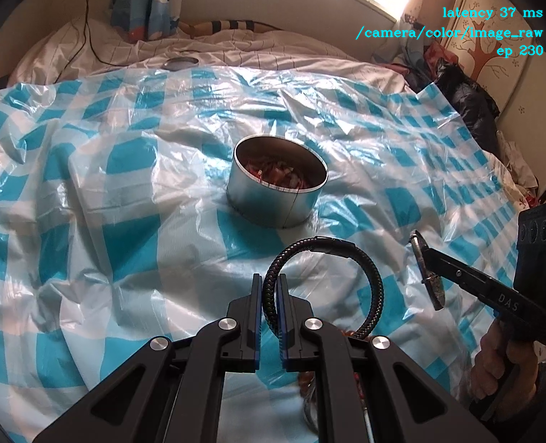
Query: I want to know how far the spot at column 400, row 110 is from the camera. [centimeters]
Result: 60.4 cm
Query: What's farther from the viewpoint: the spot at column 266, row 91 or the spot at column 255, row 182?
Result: The spot at column 266, row 91
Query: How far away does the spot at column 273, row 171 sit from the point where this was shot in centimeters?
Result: 25.0 cm
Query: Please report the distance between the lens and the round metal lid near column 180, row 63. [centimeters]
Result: 44.6 cm
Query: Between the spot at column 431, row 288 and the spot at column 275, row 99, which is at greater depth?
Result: The spot at column 275, row 99
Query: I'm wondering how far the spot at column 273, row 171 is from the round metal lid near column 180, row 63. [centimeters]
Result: 48.5 cm
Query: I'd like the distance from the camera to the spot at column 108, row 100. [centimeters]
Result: 28.7 cm
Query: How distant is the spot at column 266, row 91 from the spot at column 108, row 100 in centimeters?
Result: 33.0 cm
